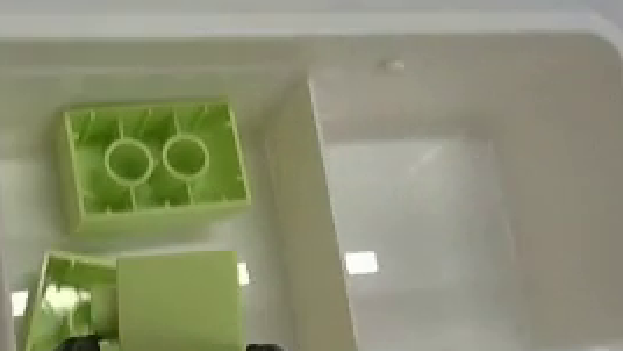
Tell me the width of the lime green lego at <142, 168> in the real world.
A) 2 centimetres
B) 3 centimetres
B)
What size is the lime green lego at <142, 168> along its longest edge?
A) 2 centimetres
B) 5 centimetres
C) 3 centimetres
B)
